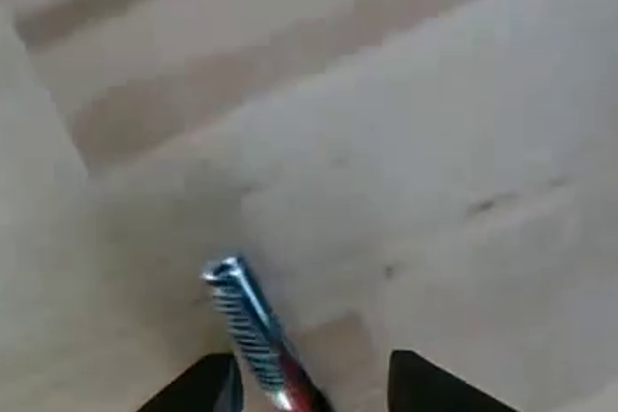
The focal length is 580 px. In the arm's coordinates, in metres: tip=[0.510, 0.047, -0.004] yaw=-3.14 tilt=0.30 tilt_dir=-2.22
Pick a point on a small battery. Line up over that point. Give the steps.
Small battery: pixel (273, 361)
Going straight down, the gripper lands at: (321, 374)
Error right in the picture ≈ -0.010 m
Error up in the picture ≈ 0.004 m
Picture right, in the arm's axes = (cos(yaw), sin(yaw)) = (cos(-3.14), sin(-3.14)) = (-1.000, -0.002)
Picture up, in the arm's axes = (-sin(yaw), cos(yaw)) = (0.002, -1.000)
Move = error right × picture right + error up × picture up = -0.010 × (-1.000, -0.002) + 0.004 × (0.002, -1.000) = (0.010, -0.004) m
Target = tip + move = (0.510, 0.047) + (0.010, -0.004) = (0.520, 0.043) m
Distance to move = √(0.010² + (-0.004)²) = 0.011 m
Already lined up (within 0.02 m)? 0.011 < 0.02, so yes
